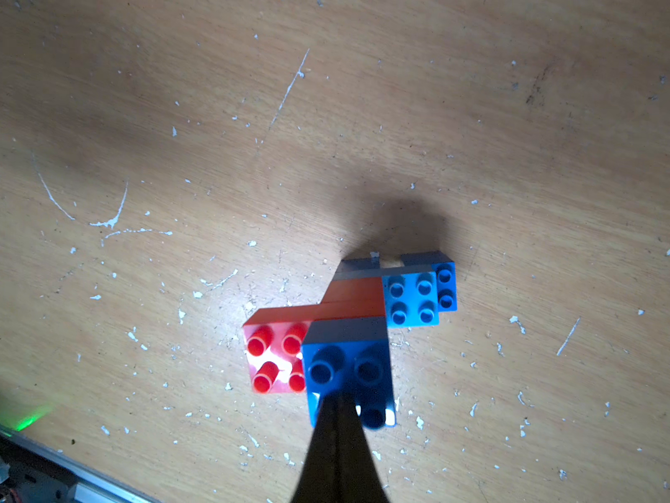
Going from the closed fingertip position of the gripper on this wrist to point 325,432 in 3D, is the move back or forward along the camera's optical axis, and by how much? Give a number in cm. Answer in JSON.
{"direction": "back", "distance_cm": 1.9}

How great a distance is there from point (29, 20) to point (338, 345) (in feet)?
1.170

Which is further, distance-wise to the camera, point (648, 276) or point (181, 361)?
point (181, 361)

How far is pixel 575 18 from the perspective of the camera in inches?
7.30

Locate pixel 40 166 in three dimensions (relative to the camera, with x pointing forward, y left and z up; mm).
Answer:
(248, 267, 72)

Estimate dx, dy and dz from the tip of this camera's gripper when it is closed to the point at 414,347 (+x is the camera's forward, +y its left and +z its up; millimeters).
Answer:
(138, -67, -23)

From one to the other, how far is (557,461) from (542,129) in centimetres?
24.5

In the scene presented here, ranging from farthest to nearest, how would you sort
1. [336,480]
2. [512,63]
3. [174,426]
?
[174,426], [512,63], [336,480]

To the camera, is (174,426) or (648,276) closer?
(648,276)

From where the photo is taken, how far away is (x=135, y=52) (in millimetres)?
222

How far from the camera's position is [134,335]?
26.5 centimetres

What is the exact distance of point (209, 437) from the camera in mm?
273

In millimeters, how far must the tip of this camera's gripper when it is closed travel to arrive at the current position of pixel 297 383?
24

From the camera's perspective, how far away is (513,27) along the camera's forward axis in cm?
19.0

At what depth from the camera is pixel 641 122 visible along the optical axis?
0.625ft

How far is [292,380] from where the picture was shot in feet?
0.375

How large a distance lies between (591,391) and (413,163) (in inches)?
8.47

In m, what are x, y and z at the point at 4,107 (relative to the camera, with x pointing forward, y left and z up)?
(0.243, 0.295, 0.119)

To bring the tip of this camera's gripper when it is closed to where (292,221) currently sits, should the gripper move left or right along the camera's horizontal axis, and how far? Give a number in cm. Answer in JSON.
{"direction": "left", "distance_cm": 3.4}

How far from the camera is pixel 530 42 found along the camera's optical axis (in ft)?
0.624

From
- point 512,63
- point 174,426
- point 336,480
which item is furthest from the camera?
point 174,426

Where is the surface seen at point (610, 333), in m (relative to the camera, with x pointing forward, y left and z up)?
(0.215, -0.205, -0.057)

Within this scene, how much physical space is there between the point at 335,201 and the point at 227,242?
9.8 centimetres

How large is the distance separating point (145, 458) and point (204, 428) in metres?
0.079

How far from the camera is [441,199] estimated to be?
0.213m

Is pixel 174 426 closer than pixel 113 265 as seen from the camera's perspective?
No

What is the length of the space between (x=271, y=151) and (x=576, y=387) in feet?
0.966
